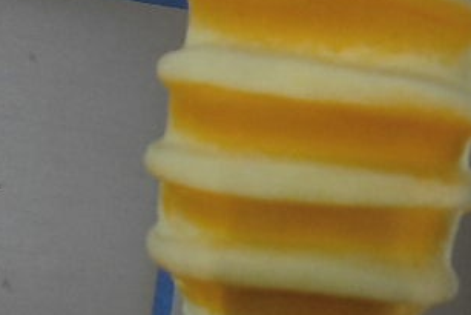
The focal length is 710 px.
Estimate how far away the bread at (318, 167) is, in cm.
13.3
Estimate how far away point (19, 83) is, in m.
0.358
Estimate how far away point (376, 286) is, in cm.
12.8
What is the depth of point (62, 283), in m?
0.376
